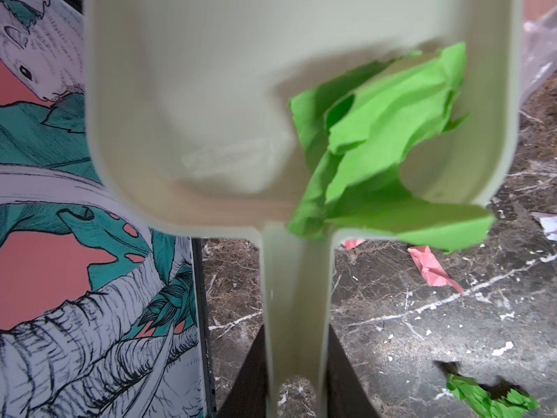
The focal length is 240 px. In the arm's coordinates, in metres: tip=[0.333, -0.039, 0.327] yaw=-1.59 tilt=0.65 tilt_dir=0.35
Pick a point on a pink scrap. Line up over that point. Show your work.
Pink scrap: at (432, 272)
Where the gripper would land: (342, 260)
Error right in the image ≈ 0.134 m
Error up in the image ≈ -0.013 m
Image right, in the arm's axes = (cos(yaw), sin(yaw)) = (cos(-1.59), sin(-1.59)) = (-0.019, -1.000)
Image up, in the arm's axes = (-sin(yaw), cos(yaw)) = (1.000, -0.019)
Move = error right · image right + error up · image up = 0.134 · (-0.019, -1.000) + (-0.013) · (1.000, -0.019) = (-0.016, -0.134) m
New position = tip + move = (0.333, -0.039) + (-0.016, -0.134) = (0.317, -0.173) m
Length of the move = √((-0.016)² + (-0.134)²) = 0.135 m
Lined up before moving (within 0.02 m)? 0.135 ≥ 0.02, so no
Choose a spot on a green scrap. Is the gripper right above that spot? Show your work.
Green scrap: at (518, 402)
Where the gripper would land: (342, 260)
Error right in the image ≈ 0.224 m
Error up in the image ≈ -0.169 m
Image right, in the arm's axes = (cos(yaw), sin(yaw)) = (cos(-1.59), sin(-1.59)) = (-0.019, -1.000)
Image up, in the arm's axes = (-sin(yaw), cos(yaw)) = (1.000, -0.019)
Move = error right · image right + error up · image up = 0.224 · (-0.019, -1.000) + (-0.169) · (1.000, -0.019) = (-0.173, -0.221) m
New position = tip + move = (0.333, -0.039) + (-0.173, -0.221) = (0.160, -0.260) m
Length of the move = √((-0.173)² + (-0.221)²) = 0.281 m
Lined up (within 0.02 m)? 0.281 ≥ 0.02, so no
